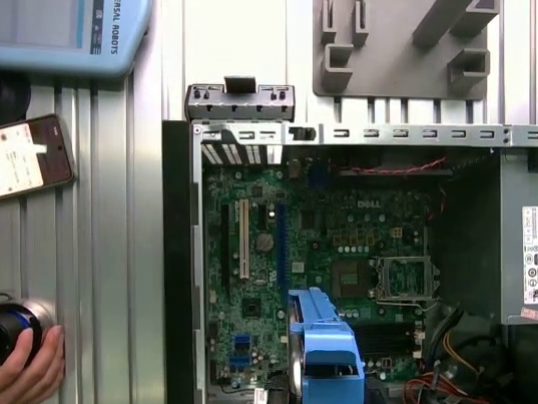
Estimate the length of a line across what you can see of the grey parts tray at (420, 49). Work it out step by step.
Physical size ≈ 18.9 cm
Edge pixels: (314, 50), (487, 50)
Apparent size = 487 − 314 = 173 px
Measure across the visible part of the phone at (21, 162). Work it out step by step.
Physical size ≈ 7.7 cm
Edge pixels: (12, 124), (28, 192)
Apparent size = √((28 − 12)² + (192 − 124)²) = 70 px
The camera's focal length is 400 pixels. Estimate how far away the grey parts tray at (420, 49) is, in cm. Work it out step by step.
Depth = focal length × physical size / apparent size = 400 × 18.9 / 173 = 43.7 cm
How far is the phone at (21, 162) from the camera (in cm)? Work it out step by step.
Depth = focal length × physical size / apparent size = 400 × 7.7 / 70 = 44.0 cm
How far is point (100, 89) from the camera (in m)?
0.446
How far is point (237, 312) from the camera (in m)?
0.440
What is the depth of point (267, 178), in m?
0.441
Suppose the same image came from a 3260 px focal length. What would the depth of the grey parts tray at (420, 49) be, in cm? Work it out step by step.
Depth = focal length × physical size / apparent size = 3260 × 18.9 / 173 = 356.2 cm
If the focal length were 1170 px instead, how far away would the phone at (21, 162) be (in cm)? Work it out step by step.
Depth = focal length × physical size / apparent size = 1170 × 7.7 / 70 = 128.7 cm
